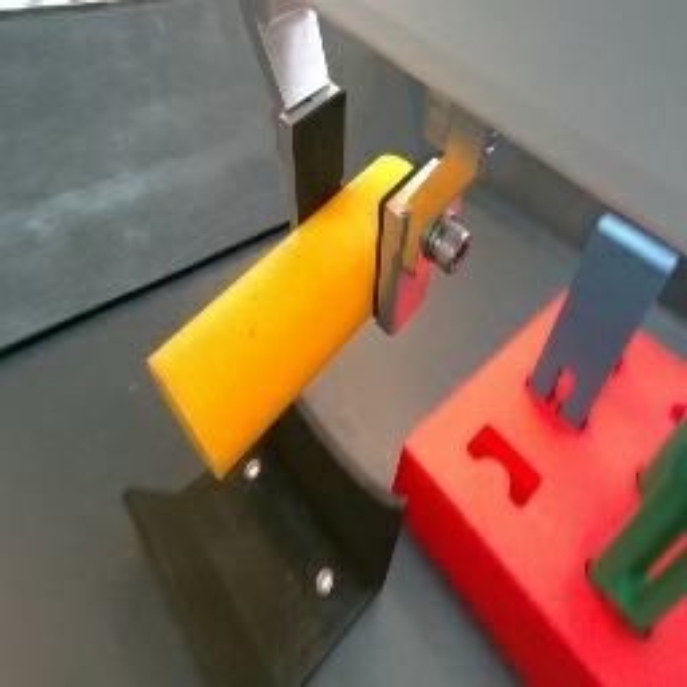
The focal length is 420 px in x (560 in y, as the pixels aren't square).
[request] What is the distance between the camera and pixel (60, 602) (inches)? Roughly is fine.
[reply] 9 inches
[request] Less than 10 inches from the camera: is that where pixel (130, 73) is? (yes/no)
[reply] no
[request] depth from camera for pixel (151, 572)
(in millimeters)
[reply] 253 millimeters
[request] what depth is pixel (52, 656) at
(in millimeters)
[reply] 224 millimeters
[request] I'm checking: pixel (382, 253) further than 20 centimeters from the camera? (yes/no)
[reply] no
